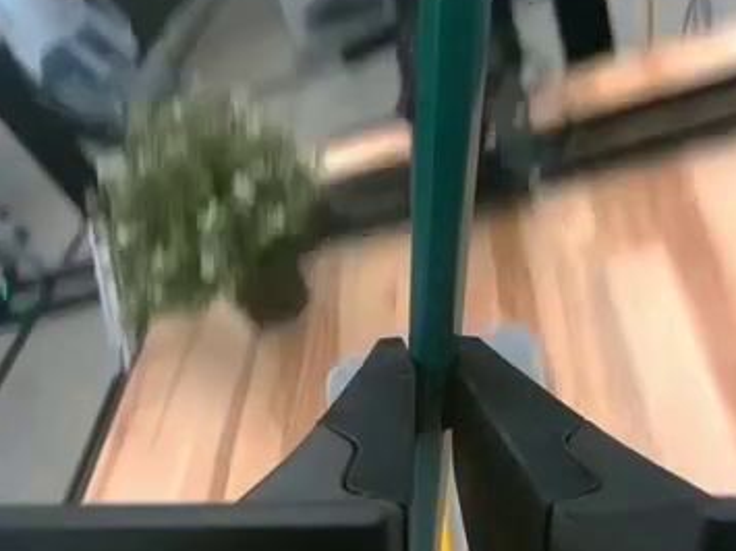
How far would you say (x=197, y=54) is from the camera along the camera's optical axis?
3.752 m

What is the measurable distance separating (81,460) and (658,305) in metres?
0.495

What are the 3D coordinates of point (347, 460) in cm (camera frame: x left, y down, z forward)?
(0.2, 1.8, 6.6)

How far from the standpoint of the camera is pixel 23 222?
280.2 cm

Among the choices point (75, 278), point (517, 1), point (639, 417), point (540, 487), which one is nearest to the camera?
point (540, 487)

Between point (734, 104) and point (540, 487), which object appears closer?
point (540, 487)

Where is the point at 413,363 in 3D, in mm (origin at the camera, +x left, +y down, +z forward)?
(-6, 12, 95)

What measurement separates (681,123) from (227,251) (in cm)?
40.5

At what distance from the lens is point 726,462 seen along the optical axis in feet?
1.279

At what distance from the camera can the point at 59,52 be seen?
3.294 metres

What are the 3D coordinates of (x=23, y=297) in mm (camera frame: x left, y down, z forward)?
(410, 25, 795)

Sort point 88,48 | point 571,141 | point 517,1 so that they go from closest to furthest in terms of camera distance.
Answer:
point 571,141
point 517,1
point 88,48

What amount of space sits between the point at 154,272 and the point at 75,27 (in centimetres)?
326.1

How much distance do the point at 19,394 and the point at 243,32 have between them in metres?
2.380

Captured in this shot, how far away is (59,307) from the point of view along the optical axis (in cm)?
77.2

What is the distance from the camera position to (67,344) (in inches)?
28.77

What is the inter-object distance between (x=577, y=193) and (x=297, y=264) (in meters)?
0.257

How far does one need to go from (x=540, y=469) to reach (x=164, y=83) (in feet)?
12.778

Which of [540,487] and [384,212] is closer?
[540,487]

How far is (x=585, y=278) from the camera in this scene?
523 millimetres

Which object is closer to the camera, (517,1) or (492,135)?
(492,135)

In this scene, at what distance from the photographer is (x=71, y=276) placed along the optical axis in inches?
31.18

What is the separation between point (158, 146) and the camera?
493mm
